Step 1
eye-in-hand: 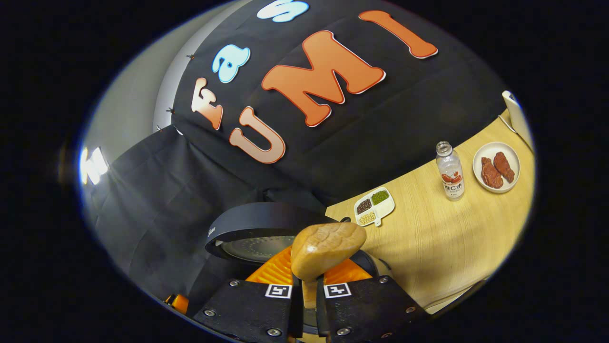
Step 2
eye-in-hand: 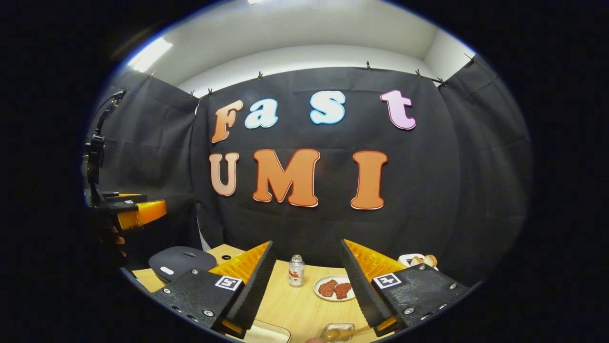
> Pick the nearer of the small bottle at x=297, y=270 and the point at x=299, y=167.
The small bottle at x=297, y=270.
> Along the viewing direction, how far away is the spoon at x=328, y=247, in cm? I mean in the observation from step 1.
About 7.8cm.
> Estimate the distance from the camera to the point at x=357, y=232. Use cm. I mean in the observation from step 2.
About 66.8cm.
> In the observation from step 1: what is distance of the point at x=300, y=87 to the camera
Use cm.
About 46.0cm.
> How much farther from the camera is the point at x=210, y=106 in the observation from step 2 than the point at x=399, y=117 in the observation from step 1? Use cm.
49.7cm.
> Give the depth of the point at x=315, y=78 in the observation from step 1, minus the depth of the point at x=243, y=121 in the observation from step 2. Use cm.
-42.1cm.
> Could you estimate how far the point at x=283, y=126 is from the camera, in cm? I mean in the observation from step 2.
About 78.1cm.
